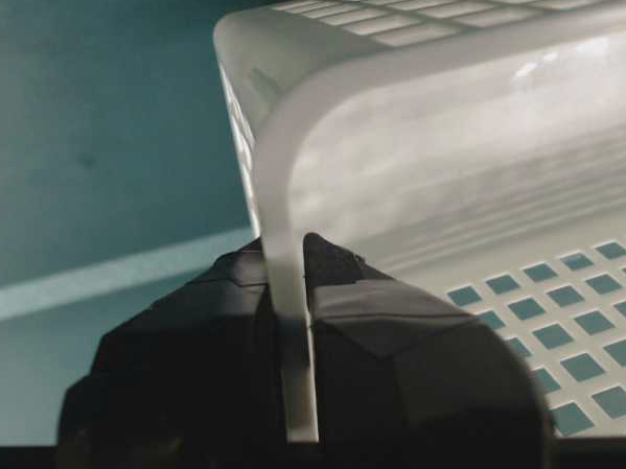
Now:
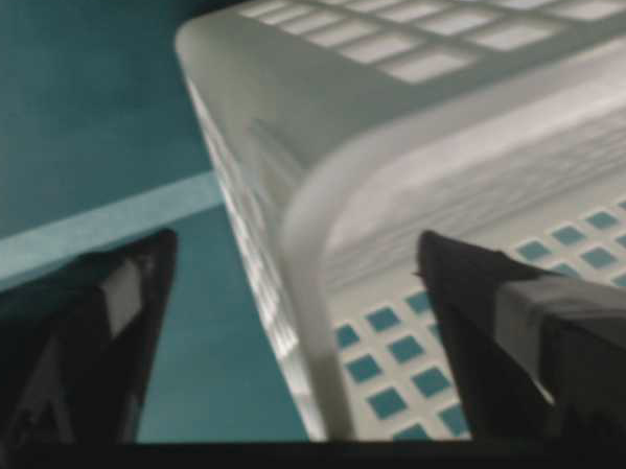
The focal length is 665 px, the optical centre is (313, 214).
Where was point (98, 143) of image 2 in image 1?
[165, 198]
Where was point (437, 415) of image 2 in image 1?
hidden
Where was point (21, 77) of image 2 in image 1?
[110, 146]
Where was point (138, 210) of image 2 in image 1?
[192, 251]
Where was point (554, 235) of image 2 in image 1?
[546, 292]
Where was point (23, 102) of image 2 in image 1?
[110, 165]
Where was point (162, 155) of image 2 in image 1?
[214, 208]
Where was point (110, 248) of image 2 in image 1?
[167, 280]
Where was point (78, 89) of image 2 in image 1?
[153, 156]
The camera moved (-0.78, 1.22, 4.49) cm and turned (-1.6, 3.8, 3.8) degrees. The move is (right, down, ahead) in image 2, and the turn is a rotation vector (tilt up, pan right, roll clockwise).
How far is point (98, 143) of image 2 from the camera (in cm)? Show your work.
Same point in image 1: (165, 198)
Lens distortion: small
With the camera's turn undone = (165, 198) rotated by (1.6, -3.8, -3.8) degrees = (116, 190)
Parallax in y = 190 - 143 = 47 px
Pixels from centre = 190 - 214 = -24 px
Depth = (focal length × move down - pixels from centre × move ahead) / parallax = (665 × 1.22 - (-24) × 4.49) / 47 = (811.3 - (-107.76)) / 47 = 919.06 / 47 = 19.6 cm
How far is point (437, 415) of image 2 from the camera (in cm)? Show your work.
Same point in image 1: hidden, so can't triangulate
Depth by eye ≈ 20.4 cm
